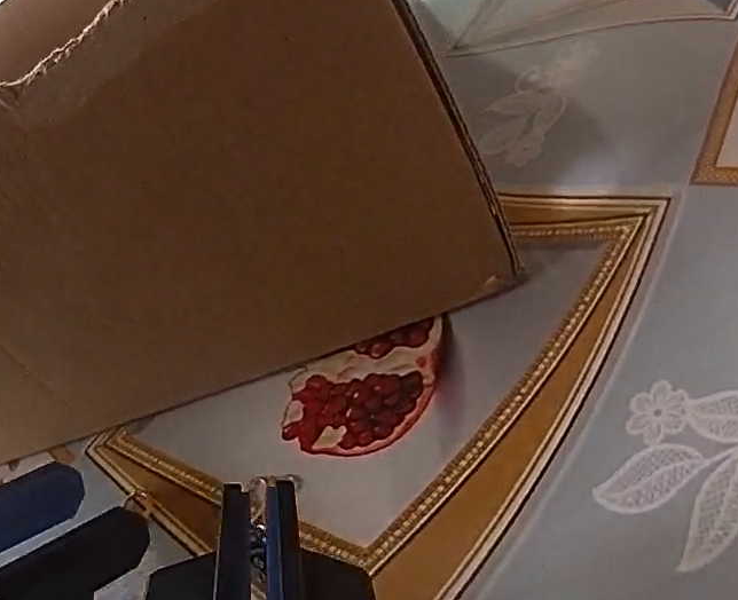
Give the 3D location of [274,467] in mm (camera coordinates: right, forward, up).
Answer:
(-24, 177, -43)

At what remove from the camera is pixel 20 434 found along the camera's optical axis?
21.3 cm

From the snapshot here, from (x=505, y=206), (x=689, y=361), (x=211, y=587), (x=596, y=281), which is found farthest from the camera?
(x=505, y=206)

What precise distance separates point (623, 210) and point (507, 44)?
11.2 centimetres

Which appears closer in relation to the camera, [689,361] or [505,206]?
[689,361]

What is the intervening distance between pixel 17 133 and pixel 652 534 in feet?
0.499

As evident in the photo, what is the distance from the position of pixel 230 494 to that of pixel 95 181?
0.252 feet

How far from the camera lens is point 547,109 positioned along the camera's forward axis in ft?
0.707

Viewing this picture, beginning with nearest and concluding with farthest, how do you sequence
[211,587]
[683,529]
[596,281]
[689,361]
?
[211,587], [683,529], [689,361], [596,281]

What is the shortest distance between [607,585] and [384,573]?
0.049 metres

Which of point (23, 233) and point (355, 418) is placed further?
point (355, 418)

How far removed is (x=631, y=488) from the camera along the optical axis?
0.418 feet

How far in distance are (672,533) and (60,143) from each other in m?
0.146

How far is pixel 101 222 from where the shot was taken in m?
0.156

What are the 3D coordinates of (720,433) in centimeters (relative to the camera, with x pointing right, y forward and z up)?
(6.8, 12.2, -2.4)

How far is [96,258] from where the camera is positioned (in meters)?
0.163

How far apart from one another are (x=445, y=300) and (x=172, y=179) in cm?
7.6

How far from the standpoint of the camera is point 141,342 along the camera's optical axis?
0.609 ft

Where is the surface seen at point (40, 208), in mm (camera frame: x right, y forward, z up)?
(-76, 151, 22)

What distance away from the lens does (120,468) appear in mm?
201

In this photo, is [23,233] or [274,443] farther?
[274,443]

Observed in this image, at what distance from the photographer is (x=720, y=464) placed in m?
0.118

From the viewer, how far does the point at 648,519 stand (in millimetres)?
122
